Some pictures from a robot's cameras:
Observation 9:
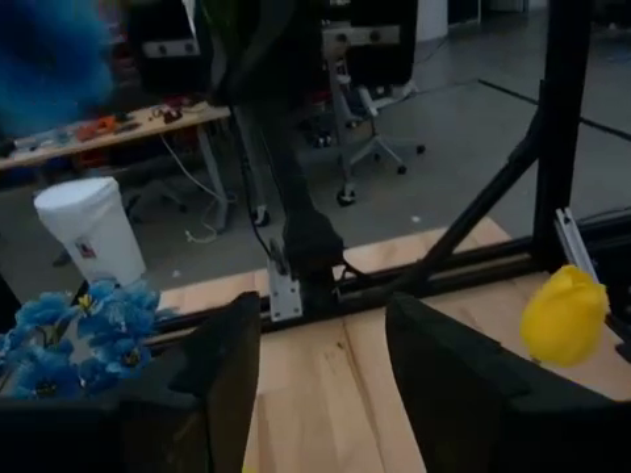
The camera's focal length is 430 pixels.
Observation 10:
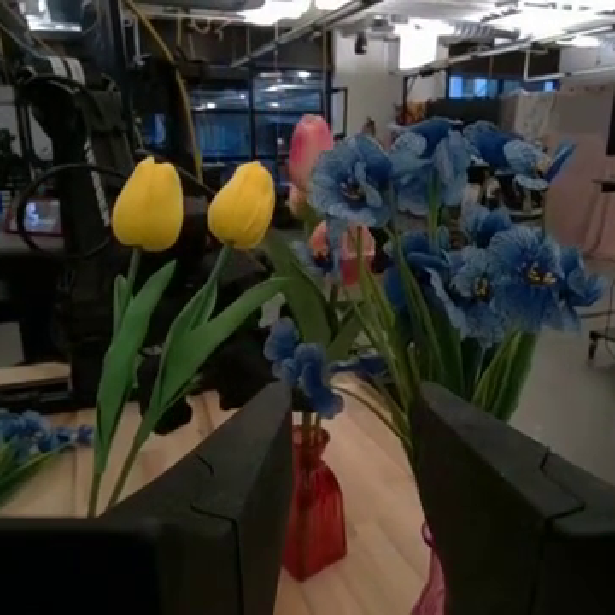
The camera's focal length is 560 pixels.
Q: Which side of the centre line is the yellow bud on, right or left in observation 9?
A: right
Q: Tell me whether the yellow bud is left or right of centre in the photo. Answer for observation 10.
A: left
